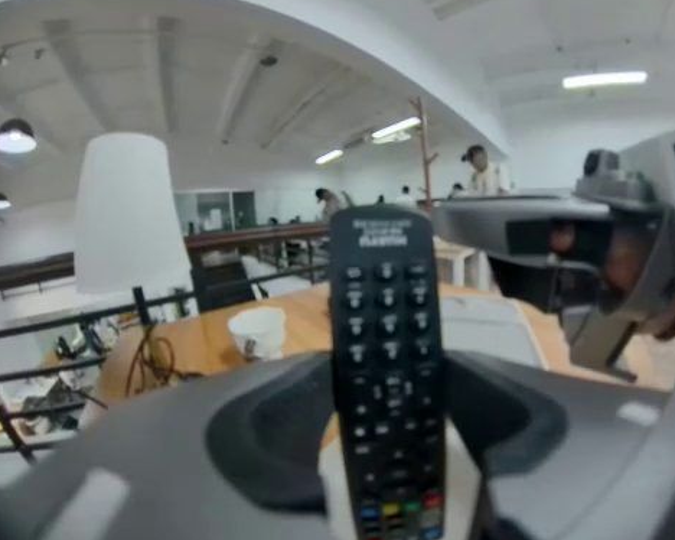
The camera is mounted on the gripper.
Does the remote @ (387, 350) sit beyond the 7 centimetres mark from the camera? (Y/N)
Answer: Y
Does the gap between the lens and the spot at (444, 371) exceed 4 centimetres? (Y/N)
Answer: Y
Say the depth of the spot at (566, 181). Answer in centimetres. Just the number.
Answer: 231.0
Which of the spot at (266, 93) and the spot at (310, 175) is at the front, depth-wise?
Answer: spot at (266, 93)
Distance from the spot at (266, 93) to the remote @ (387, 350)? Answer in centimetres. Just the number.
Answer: 450.4
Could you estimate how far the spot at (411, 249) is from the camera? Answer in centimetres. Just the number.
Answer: 9.2
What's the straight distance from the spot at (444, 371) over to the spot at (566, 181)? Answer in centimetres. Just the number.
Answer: 472.8
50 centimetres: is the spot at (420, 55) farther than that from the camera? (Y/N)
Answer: Y
